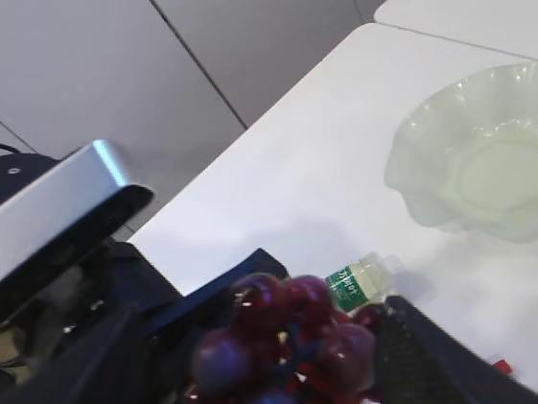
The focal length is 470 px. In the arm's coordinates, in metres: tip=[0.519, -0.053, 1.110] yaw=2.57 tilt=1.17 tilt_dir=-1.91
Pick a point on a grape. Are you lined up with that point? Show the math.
Grape: pixel (280, 354)
Spot straight below the gripper: (304, 352)
Error right in the picture ≈ -0.007 m
Error up in the picture ≈ 0.000 m
Picture right, in the arm's axes = (cos(yaw), sin(yaw)) = (cos(2.57), sin(2.57)) = (-0.841, 0.541)
Picture up, in the arm's axes = (-sin(yaw), cos(yaw)) = (-0.541, -0.841)
Move = error right * picture right + error up * picture up = -0.007 * (-0.841, 0.541) + 0.000 * (-0.541, -0.841) = (0.006, -0.004) m
Target = tip + move = (0.519, -0.053) + (0.006, -0.004) = (0.525, -0.057) m
Distance to move = sqrt(0.006^2 + (-0.004)^2) = 0.007 m
Lined up (within 0.02 m)? 0.007 < 0.02, so yes
